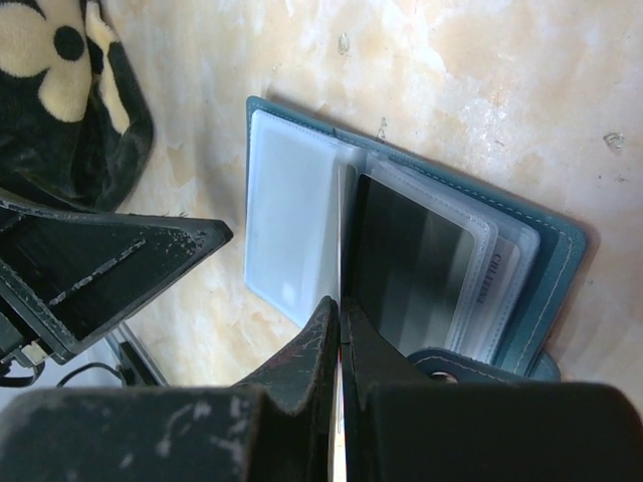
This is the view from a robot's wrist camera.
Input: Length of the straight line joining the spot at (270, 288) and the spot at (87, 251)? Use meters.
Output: Around 0.087 meters.
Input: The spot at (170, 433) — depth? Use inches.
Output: 1.3 inches or so.
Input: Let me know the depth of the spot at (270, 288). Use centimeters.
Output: The depth is 22.1 centimeters.
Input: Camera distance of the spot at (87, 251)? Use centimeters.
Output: The camera is 21.1 centimeters from the spot at (87, 251).
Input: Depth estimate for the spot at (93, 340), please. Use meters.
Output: I'd estimate 0.206 meters.
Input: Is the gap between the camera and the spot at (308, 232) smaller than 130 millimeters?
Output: No.
